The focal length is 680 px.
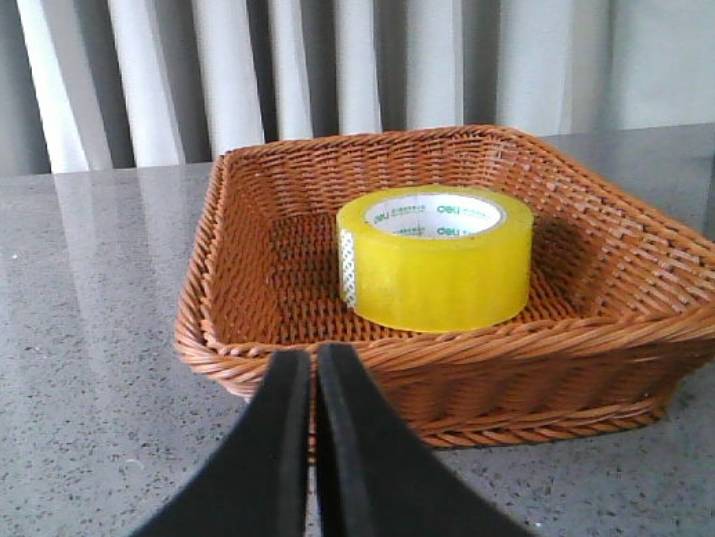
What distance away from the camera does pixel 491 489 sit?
0.903 ft

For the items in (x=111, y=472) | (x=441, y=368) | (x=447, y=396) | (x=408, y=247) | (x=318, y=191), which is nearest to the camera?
(x=441, y=368)

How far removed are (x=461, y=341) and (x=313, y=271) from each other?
0.21 metres

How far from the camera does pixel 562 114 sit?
0.77 m

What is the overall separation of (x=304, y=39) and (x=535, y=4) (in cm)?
24.6

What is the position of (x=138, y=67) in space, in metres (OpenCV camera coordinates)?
(-0.231, -0.213, 0.697)

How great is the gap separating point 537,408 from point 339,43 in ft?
1.72

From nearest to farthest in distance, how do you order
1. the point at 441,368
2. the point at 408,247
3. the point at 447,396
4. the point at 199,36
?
the point at 441,368
the point at 447,396
the point at 408,247
the point at 199,36

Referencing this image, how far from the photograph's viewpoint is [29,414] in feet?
1.08

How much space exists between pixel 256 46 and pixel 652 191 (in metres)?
0.42

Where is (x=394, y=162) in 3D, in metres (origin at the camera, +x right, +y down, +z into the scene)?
(0.030, -0.086, 0.546)

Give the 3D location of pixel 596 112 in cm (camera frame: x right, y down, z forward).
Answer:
(27.3, -17.8, 78.1)

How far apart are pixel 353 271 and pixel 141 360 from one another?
125mm

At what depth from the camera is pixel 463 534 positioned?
0.07 meters

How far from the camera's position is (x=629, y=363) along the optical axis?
0.26 meters

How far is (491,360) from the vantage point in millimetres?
246

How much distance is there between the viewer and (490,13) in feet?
2.37

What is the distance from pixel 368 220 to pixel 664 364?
0.18m

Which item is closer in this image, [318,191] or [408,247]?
[408,247]

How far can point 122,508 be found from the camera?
27.2cm

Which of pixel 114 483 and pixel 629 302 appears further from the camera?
pixel 629 302

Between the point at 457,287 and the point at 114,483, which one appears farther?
the point at 457,287

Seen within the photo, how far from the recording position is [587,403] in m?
0.29
